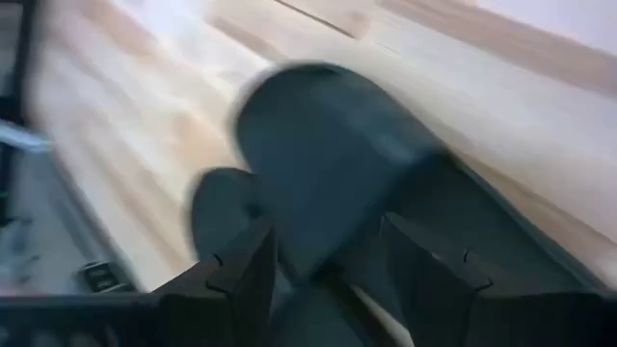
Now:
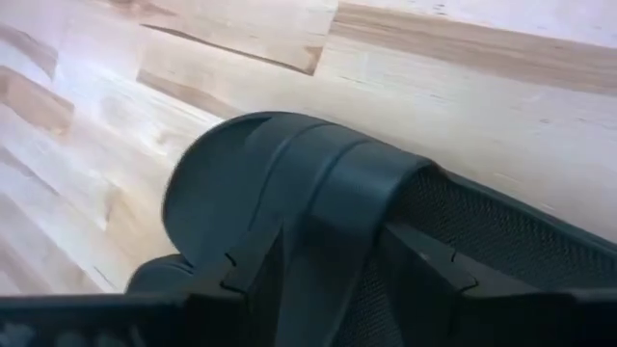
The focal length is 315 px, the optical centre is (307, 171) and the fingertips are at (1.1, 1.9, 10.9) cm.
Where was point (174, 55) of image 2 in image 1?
[245, 6]
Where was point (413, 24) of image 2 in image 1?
[448, 7]
